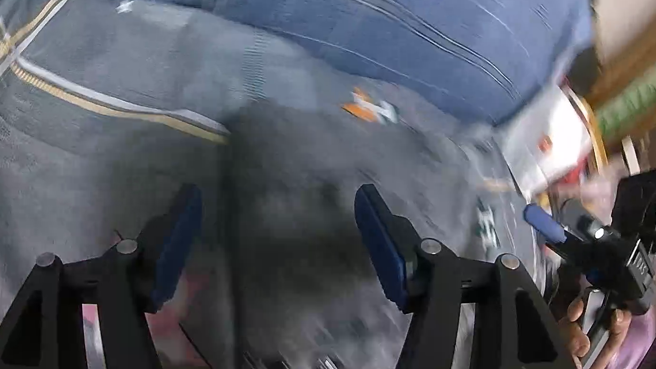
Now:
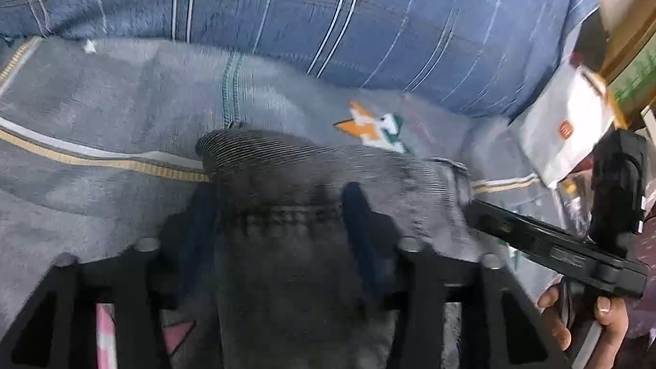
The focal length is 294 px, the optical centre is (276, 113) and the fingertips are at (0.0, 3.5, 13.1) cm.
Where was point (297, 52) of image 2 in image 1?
[315, 36]
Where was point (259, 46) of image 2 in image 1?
[281, 26]
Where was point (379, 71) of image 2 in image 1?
[383, 64]
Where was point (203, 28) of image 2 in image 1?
[235, 3]
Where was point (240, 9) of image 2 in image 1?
out of view
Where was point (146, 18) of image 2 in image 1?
out of view
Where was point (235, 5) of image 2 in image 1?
out of view
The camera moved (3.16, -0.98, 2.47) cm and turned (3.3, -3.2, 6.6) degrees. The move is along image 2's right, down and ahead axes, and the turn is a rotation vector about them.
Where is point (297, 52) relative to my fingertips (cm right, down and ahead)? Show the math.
Match in image 1: (315, 36)
Lens distortion: small
Corrected for the turn = (315, 36) rotated by (-3.3, 3.2, -6.6) degrees = (323, 48)
Shift in x = 323 - 297 = 26 px
Pixels from centre = 323 - 276 = 47 px
Depth = (focal length * move right - pixels from centre * move ahead) / shift = (294 * 3.16 - 47 * 2.47) / 26 = (929.04 - 116.09) / 26 = 812.95 / 26 = 31.3 cm
Right of the camera ≈ 2.4 cm
Down from the camera ≈ -6.6 cm
From the fingertips = (right, down, depth) - fingertips = (2.4, -6.6, 31.3) - (0.0, 3.5, 13.1) = (2.4, -10.1, 18.2) cm
If I closed now, would that point be between the fingertips? no
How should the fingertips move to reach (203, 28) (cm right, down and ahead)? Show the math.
Match in image 1: (235, 3)
Lens distortion: small
Corrected for the turn = (235, 3) rotated by (-3.3, 3.2, -6.6) degrees = (241, 27)
Shift in x = 241 - 203 = 38 px
Pixels from centre = 241 - 276 = -35 px
Depth = (focal length * move right - pixels from centre * move ahead) / shift = (294 * 3.16 - (-35) * 2.47) / 38 = (929.04 - (-86.45)) / 38 = 1015.49 / 38 = 26.7 cm
Right of the camera ≈ -7.0 cm
Down from the camera ≈ -8.1 cm
From the fingertips = (right, down, depth) - fingertips = (-7.0, -8.1, 26.7) - (0.0, 3.5, 13.1) = (-7.0, -11.6, 13.6) cm
If I closed now, would that point be between the fingertips? no
